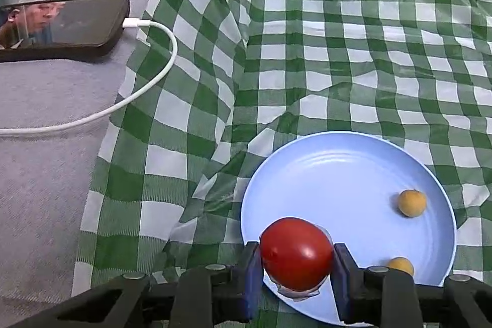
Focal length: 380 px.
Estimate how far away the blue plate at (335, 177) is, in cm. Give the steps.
Real span ≈ 19.7 cm
Opposite edges: (253, 175), (455, 223)
Span in the image = sqrt((455 - 253)^2 + (223 - 175)^2) = 208 px
Distance from the camera = focal length * real span / span in the image = 380 * 19.7 / 208 = 36.0 cm
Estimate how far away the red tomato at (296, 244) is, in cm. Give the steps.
Real span ≈ 2.9 cm
Opposite edges: (293, 291), (298, 218)
Span in the image = sqrt((298 - 293)^2 + (291 - 218)^2) = 73 px
Distance from the camera = focal length * real span / span in the image = 380 * 2.9 / 73 = 15.1 cm
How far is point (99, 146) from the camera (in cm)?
23.9
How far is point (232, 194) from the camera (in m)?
0.354
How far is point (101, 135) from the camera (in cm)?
24.3
